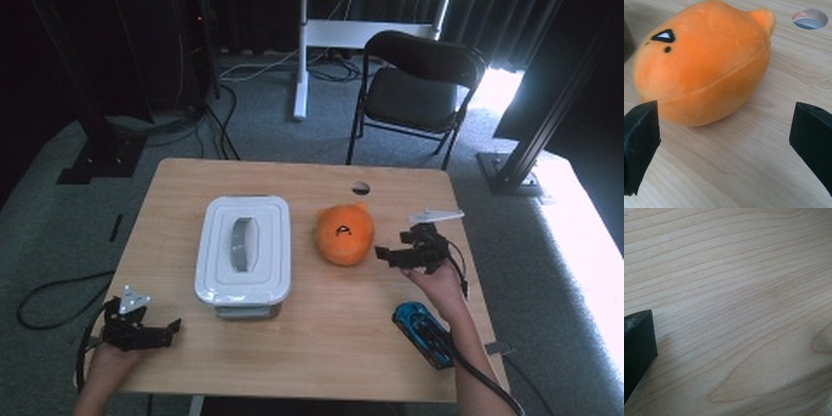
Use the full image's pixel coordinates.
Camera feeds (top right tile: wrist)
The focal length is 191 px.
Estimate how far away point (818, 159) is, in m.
0.081
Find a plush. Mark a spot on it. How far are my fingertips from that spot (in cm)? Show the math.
Where the fingertips would meet: pixel (721, 115), depth ≈ 11.2 cm
Plush: pixel (704, 66), depth ≈ 14.5 cm
Forward = object depth − fingertip depth = 14.5 − 11.2 = 3.3 cm
Right of the fingertips ≈ -1.0 cm
Down from the fingertips ≈ -3.6 cm
Distance = √(forward² + right² + down²) = √(3.3² + (-1.0)² + (-3.6)²) = 5.0 cm
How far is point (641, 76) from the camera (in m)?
0.157
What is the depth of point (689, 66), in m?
0.144
